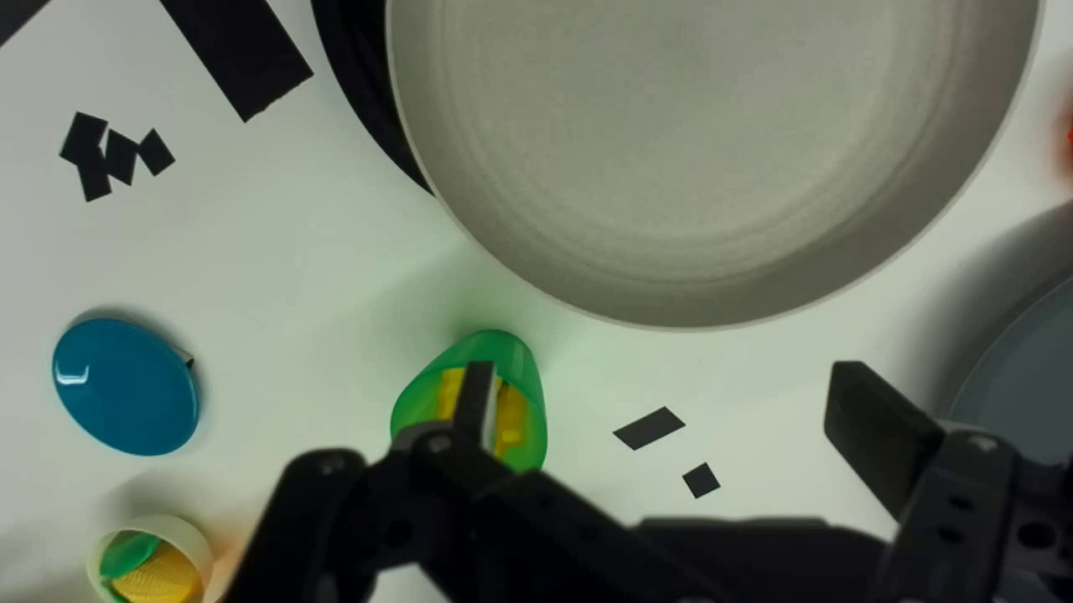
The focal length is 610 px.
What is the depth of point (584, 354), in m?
0.363
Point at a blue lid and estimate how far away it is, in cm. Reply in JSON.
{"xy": [121, 373], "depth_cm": 38.9}
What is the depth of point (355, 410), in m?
0.390
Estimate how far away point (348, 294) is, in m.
0.363
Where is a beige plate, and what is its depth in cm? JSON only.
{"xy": [691, 153], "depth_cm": 28.9}
